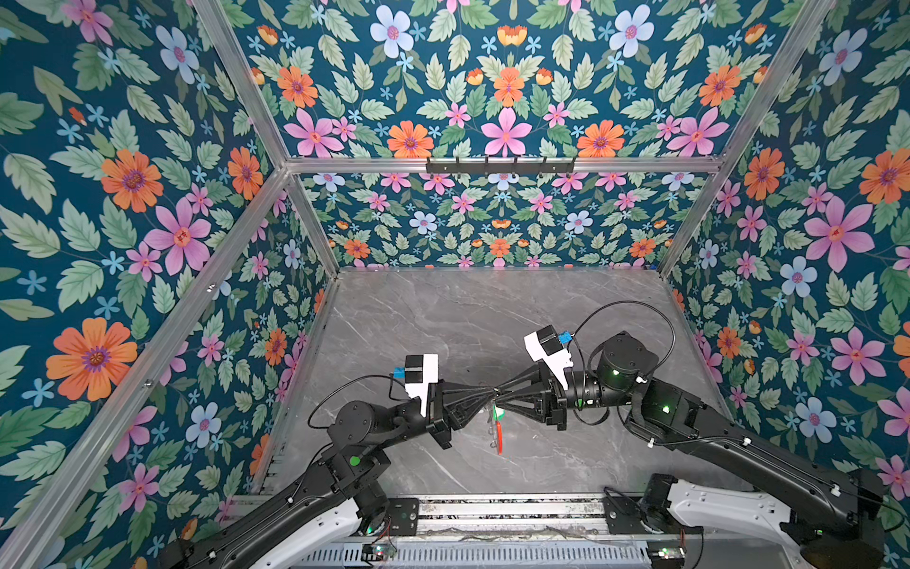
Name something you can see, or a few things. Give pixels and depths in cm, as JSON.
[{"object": "black hook rail", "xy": [544, 168], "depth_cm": 93.2}, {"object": "white ventilation grille", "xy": [584, 555], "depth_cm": 71.6}, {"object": "aluminium base rail", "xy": [468, 518], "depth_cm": 76.9}]
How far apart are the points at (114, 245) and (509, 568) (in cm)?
89.9
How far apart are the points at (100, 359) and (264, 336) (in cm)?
39.2
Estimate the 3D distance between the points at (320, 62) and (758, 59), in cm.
97.5
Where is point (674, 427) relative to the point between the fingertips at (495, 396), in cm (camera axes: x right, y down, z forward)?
23.6, 2.0, -7.9
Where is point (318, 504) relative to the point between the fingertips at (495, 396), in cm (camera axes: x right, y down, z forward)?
-25.1, 13.7, -5.5
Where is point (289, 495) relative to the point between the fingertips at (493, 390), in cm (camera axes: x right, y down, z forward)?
-28.5, 13.4, -4.9
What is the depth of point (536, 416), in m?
0.523
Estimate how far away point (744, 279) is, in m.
0.904
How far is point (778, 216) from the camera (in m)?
0.801
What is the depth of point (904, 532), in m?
0.566
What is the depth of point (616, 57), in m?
0.765
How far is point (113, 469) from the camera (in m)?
0.534
